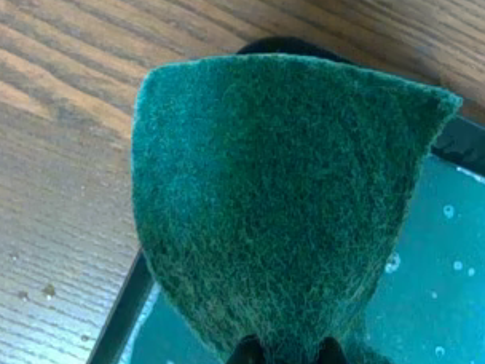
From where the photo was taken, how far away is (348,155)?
0.10 meters

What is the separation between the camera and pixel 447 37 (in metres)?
0.24

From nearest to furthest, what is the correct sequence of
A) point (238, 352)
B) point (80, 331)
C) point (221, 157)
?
1. point (238, 352)
2. point (221, 157)
3. point (80, 331)

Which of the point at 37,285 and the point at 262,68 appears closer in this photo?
the point at 262,68

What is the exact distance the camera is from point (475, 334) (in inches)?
8.78

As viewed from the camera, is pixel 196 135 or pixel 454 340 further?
pixel 454 340

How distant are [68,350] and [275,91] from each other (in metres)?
0.16

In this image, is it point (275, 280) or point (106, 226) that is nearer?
point (275, 280)

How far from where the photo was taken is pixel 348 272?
9.6 centimetres

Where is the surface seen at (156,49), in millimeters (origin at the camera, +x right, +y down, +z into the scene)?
(-37, -58, 231)

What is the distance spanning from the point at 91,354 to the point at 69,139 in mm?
87

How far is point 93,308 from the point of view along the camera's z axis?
21.8cm

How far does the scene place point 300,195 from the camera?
0.10m

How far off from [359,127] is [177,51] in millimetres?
142

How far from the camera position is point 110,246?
221 mm

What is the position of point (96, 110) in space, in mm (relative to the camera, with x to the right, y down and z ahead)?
(-61, -30, 226)

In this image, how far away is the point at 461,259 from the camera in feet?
0.74

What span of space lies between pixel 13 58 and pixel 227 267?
0.562 feet

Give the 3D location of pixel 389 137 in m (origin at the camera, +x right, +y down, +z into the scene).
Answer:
(0.031, -0.009, 0.107)

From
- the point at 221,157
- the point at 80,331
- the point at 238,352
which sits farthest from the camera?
the point at 80,331

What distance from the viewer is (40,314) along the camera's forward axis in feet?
0.71

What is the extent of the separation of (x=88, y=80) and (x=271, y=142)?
145 millimetres

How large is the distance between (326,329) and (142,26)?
0.590 ft
